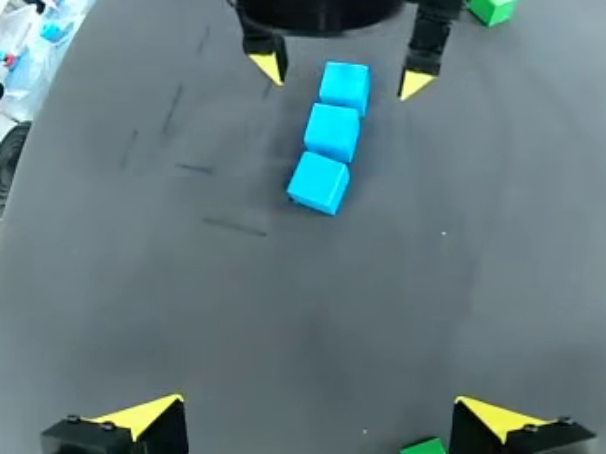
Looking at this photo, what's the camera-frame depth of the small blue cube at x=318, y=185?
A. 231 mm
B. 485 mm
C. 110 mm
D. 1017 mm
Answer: A
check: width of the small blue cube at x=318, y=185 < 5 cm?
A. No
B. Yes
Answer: B
